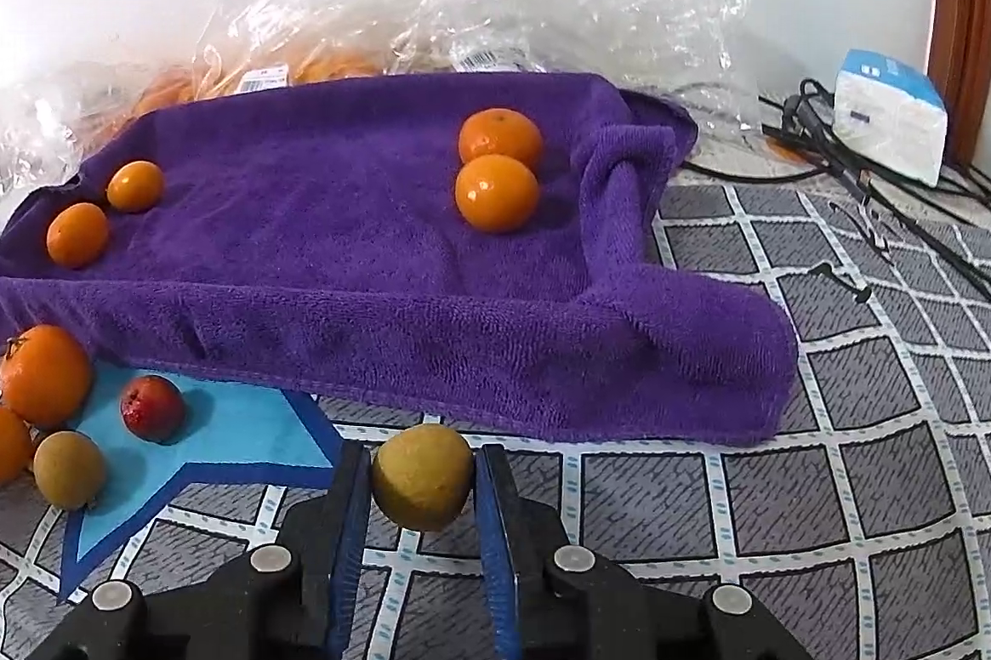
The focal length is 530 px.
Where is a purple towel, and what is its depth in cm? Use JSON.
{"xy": [305, 252], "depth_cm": 22.7}
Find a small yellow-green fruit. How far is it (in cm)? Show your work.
Position in the image: (423, 467)
Edges: (422, 424), (422, 530)
Size in the image = 530 - 424 = 106 px
Physical size ≈ 2.4 cm
Distance = focal length · physical size / size in the image = 530 · 2.4 / 106 = 12.0 cm
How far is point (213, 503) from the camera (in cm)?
14.7
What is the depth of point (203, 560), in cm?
13.3
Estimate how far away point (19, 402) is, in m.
0.160
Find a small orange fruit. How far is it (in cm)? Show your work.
Position in the image: (494, 190)
Edges: (455, 193), (538, 193)
Size in the image = 538 - 455 = 83 px
Physical size ≈ 3.4 cm
Distance = focal length · physical size / size in the image = 530 · 3.4 / 83 = 21.7 cm
